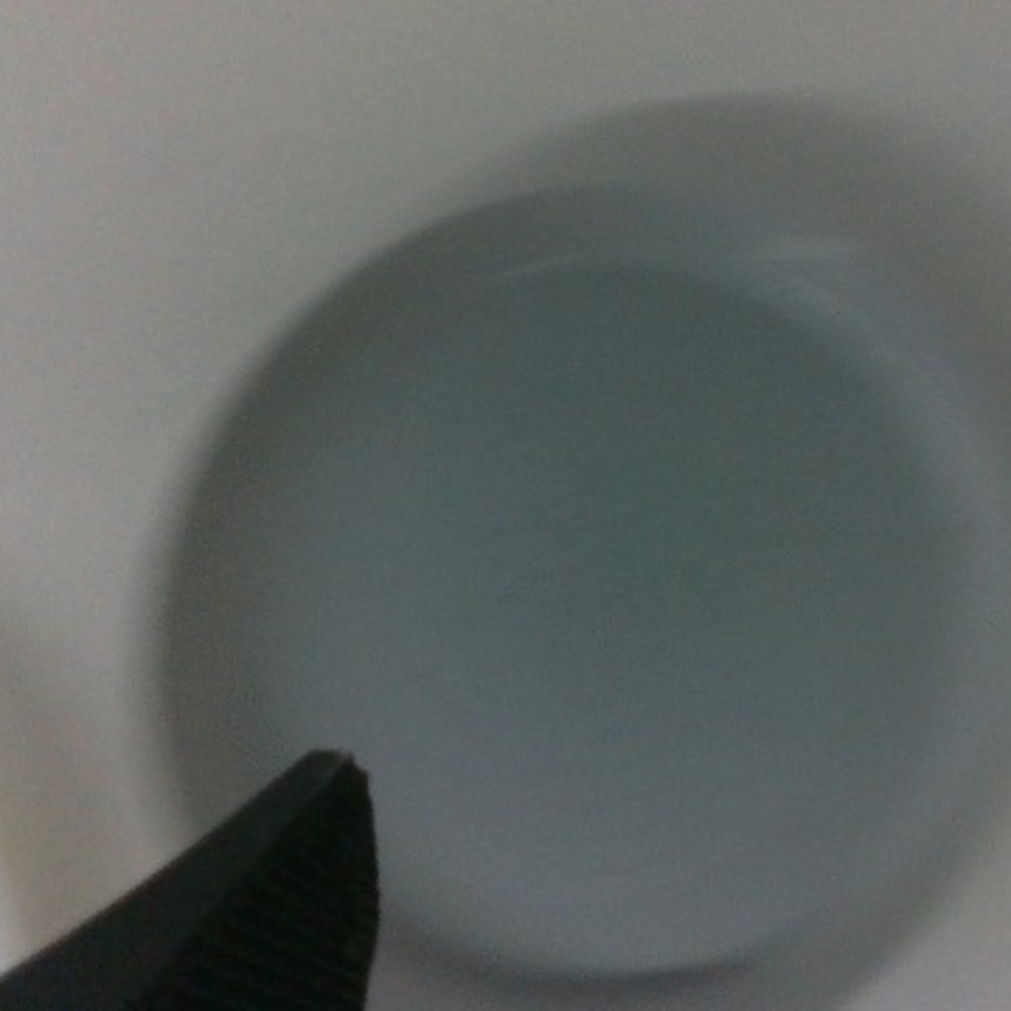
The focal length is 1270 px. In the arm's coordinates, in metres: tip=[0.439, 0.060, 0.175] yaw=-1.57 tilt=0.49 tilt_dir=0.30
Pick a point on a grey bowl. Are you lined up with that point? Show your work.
Grey bowl: pixel (599, 577)
Where the gripper would land: (805, 727)
Error right in the picture ≈ -0.045 m
Error up in the picture ≈ 0.033 m
Picture right, in the arm's axes = (cos(yaw), sin(yaw)) = (cos(-1.57), sin(-1.57)) = (0.001, -1.000)
Picture up, in the arm's axes = (-sin(yaw), cos(yaw)) = (1.000, 0.001)
Move = error right × picture right + error up × picture up = -0.045 × (0.001, -1.000) + 0.033 × (1.000, 0.001) = (0.033, 0.045) m
New position = tip + move = (0.439, 0.060) + (0.033, 0.045) = (0.472, 0.105) m
Length of the move = √(0.033² + 0.045²) = 0.056 m
Lined up (within 0.02 m)? 0.056 ≥ 0.02, so no
